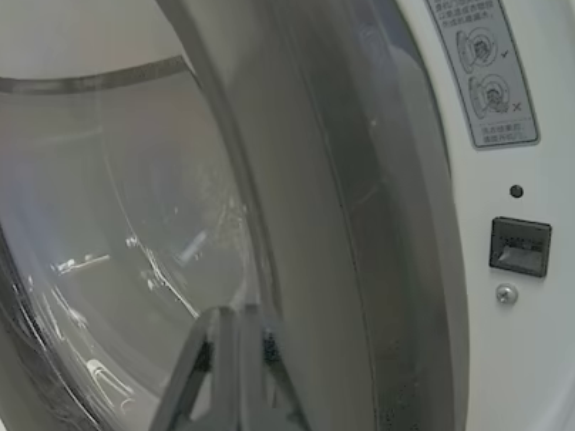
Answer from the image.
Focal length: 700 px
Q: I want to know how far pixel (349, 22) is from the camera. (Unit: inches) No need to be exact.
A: 7 inches
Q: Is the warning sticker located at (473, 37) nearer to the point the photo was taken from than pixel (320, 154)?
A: no
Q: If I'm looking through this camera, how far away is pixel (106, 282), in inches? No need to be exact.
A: 20 inches
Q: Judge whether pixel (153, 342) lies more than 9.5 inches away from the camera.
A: yes
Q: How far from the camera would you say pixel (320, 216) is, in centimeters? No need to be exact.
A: 18 centimeters
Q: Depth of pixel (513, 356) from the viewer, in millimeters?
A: 313 millimeters
